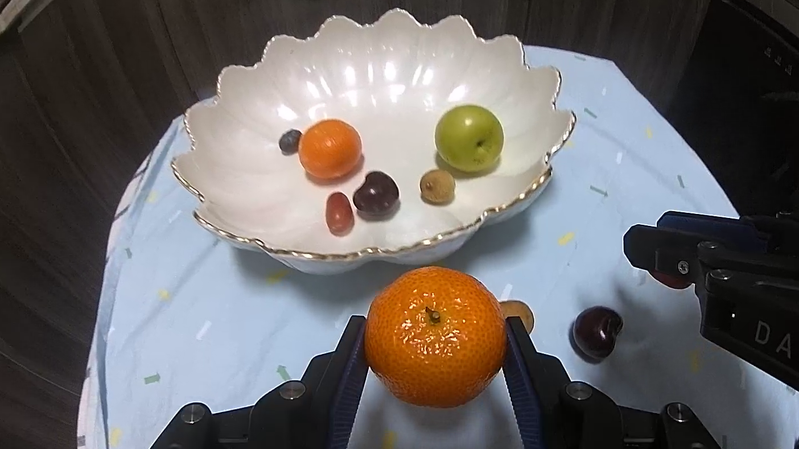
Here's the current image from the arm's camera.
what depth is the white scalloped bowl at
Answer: 12.3 in
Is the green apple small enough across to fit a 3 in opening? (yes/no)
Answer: yes
